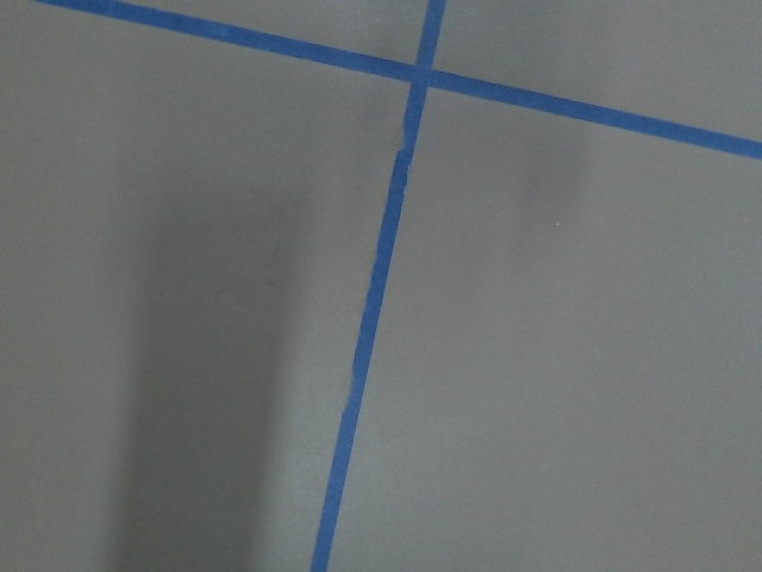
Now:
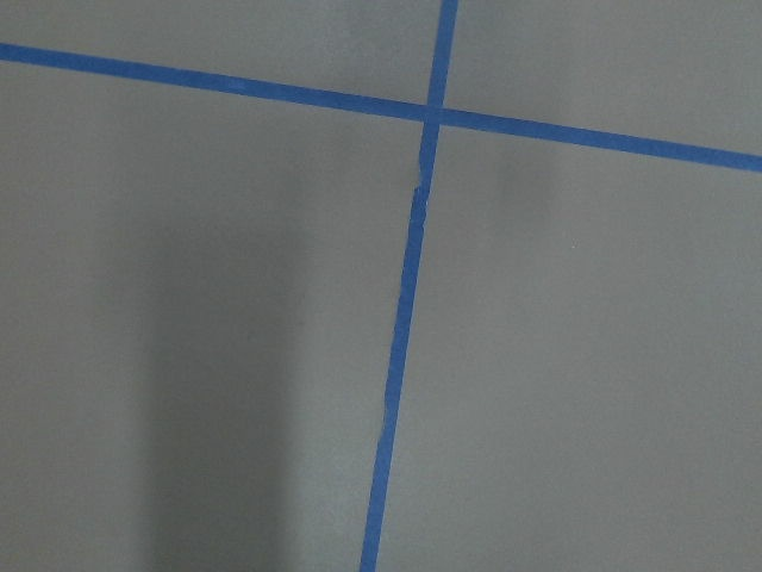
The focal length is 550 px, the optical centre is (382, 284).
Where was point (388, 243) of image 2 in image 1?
[366, 207]
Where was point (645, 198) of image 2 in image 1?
[637, 178]
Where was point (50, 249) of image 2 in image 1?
[18, 189]
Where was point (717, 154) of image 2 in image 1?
[715, 137]
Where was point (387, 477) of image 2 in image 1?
[350, 448]
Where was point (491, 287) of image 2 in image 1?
[469, 260]
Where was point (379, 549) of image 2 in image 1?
[336, 521]
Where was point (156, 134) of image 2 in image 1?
[133, 77]
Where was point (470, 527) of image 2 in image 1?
[432, 505]
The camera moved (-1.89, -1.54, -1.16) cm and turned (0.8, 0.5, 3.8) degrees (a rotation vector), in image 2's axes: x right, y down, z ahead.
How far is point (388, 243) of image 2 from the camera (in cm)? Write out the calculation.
Match in image 1: (366, 207)
Lens distortion: small
With the camera's turn undone = (366, 207) rotated by (-0.8, -0.5, -3.8) degrees = (356, 216)
Shift in x = 356 - 388 = -32 px
Pixels from centre = 356 - 382 = -26 px
Depth = (focal length × move right - pixels from centre × move ahead) / shift = (550 × (-1.89) - (-26) × (-1.16)) / (-32) = (-1039.5 - 30.16) / (-32) = -1069.66 / (-32) = 33.4 cm
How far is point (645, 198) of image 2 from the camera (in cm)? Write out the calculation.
Match in image 1: (637, 178)
Lens distortion: small
With the camera's turn undone = (637, 178) rotated by (-0.8, -0.5, -3.8) degrees = (623, 170)
Shift in y = 170 - 198 = -28 px
Pixels from centre = 170 - 284 = -114 px
Depth = (focal length × move down - pixels from centre × move ahead) / shift = (550 × (-1.54) - (-114) × (-1.16)) / (-28) = (-847 - 132.24) / (-28) = -979.24 / (-28) = 35.0 cm
